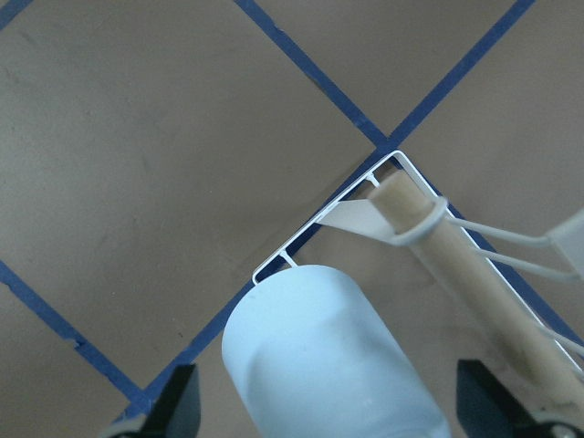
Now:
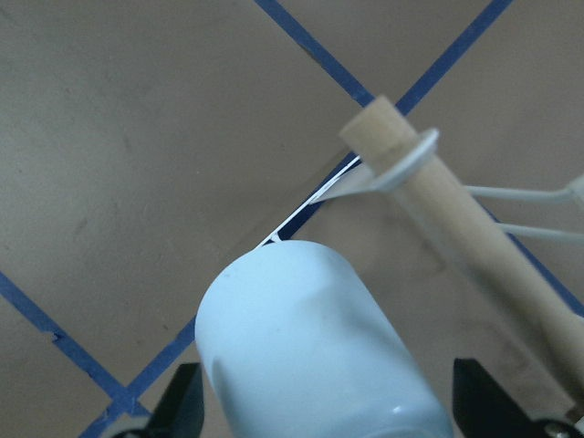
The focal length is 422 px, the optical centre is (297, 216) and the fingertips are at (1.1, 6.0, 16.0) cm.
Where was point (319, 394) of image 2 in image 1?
[343, 404]
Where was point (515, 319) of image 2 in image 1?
[502, 346]
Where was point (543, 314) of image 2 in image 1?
[525, 344]
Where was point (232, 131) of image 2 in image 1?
[243, 154]
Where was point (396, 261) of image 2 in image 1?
[392, 274]
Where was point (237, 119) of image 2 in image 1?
[248, 143]
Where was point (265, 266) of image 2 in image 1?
[287, 290]
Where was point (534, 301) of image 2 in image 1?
[518, 334]
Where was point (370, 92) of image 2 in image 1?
[370, 120]
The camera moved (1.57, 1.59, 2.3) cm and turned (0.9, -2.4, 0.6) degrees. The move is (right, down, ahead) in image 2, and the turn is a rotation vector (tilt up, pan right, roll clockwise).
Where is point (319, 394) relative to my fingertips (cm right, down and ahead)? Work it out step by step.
Match in image 1: (343, 404)
Lens distortion: small
Without the rotation = (343, 404) rotated by (-0.9, 2.4, -0.6) degrees = (363, 412)
Shift in x = 363 - 319 = 44 px
Pixels from centre = 363 - 297 = 66 px
Depth = (focal length * move right - pixels from centre * move ahead) / shift = (422 * 1.57 - 66 * 2.3) / 44 = (662.54 - 151.8) / 44 = 510.74 / 44 = 11.6 cm
Right of the camera = (x - centre x) * depth / focal length = (319 - 297) * 11.6 / 422 = 0.6 cm
Down from the camera = (y - centre y) * depth / focal length = (394 - 216) * 11.6 / 422 = 4.9 cm
From the fingertips = (right, down, depth) - fingertips = (0.6, 4.9, 11.6) - (1.1, 6.0, 16.0) = (-0.5, -1.1, -4.4) cm
Between the fingers? maybe
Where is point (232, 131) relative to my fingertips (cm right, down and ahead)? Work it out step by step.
Match in image 1: (243, 154)
Lens distortion: small
Without the rotation = (243, 154) rotated by (-0.9, 2.4, -0.6) degrees = (260, 161)
Shift in y = 161 - 131 = 30 px
Pixels from centre = 161 - 216 = -55 px
Depth = (focal length * move down - pixels from centre * move ahead) / shift = (422 * 1.59 - (-55) * 2.3) / 30 = (670.98 - (-126.5)) / 30 = 797.48 / 30 = 26.6 cm
Right of the camera = (x - centre x) * depth / focal length = (232 - 297) * 26.6 / 422 = -4.1 cm
Down from the camera = (y - centre y) * depth / focal length = (131 - 216) * 26.6 / 422 = -5.4 cm
From the fingertips = (right, down, depth) - fingertips = (-4.1, -5.4, 26.6) - (1.1, 6.0, 16.0) = (-5.2, -11.4, 10.6) cm
Between the fingers? no
